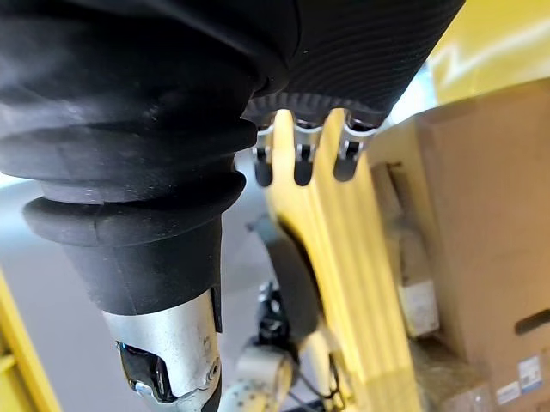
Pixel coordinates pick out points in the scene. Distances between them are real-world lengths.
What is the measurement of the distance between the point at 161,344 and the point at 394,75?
0.398ft

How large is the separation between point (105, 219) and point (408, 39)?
92mm

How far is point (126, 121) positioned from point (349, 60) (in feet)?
0.22

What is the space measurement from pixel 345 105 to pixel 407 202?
41.1 centimetres

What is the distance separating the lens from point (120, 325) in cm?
8.4

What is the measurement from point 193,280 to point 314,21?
80 millimetres

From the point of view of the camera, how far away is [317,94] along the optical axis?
9.2cm

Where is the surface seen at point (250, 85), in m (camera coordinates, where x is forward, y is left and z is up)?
(0.065, 0.005, 0.033)

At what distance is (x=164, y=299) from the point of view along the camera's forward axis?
8.2 cm

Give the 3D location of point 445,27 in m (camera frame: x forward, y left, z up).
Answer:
(0.075, -0.052, 0.055)

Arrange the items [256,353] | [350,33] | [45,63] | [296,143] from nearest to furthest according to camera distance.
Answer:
1. [45,63]
2. [350,33]
3. [296,143]
4. [256,353]

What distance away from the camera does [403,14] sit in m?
0.06

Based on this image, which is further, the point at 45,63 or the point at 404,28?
the point at 404,28

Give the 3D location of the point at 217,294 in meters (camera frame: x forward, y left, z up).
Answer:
(0.102, 0.020, -0.031)

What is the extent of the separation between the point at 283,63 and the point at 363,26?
0.02 meters

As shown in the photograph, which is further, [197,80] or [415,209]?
[415,209]

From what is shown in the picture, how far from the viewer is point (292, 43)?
0.06m

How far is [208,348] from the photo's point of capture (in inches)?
4.08

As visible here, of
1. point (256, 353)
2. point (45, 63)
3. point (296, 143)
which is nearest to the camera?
point (45, 63)

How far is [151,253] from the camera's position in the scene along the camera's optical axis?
0.232ft

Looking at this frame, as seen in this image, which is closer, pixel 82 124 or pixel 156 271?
pixel 82 124

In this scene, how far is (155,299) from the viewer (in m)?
0.08

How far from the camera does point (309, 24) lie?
6.2 centimetres
